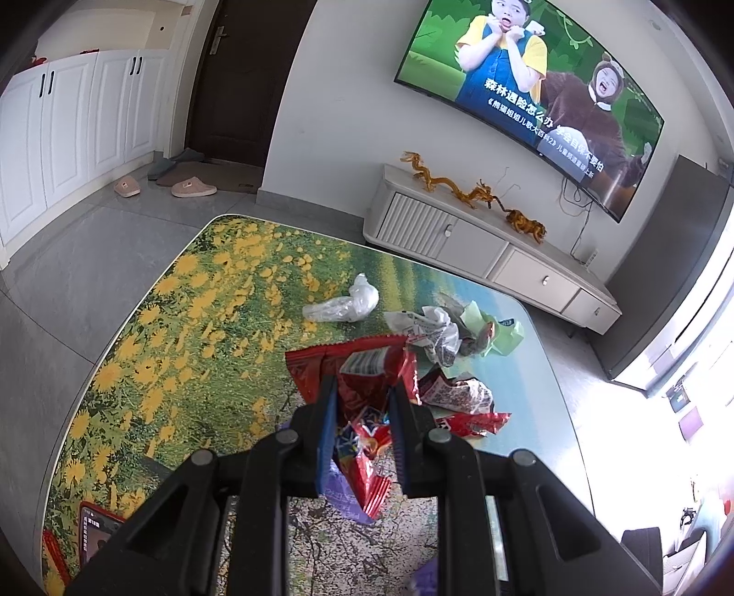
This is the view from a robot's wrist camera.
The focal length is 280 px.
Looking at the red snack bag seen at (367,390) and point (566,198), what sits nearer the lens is the red snack bag seen at (367,390).
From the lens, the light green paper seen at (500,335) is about 35.2 cm away.
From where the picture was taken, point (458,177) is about 122.5 cm away.
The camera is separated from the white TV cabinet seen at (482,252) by 120.3 cm.
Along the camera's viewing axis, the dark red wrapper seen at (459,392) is 25.1 cm out.
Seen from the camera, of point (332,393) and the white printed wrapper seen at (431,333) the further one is the white printed wrapper seen at (431,333).
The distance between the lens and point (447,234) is 115.9 cm.
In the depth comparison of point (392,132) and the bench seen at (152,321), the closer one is the bench seen at (152,321).
